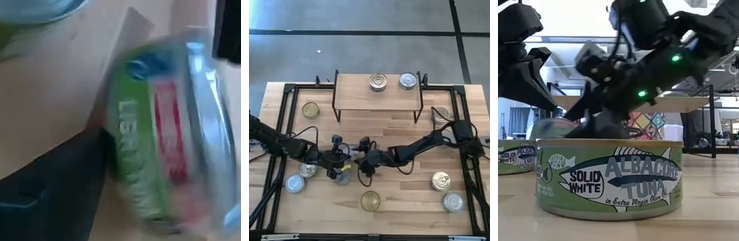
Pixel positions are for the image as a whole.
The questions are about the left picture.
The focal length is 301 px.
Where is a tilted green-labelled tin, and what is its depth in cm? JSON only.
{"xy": [175, 144], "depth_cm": 9.3}
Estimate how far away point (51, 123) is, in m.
0.128
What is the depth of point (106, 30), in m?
0.172
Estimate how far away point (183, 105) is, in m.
0.095
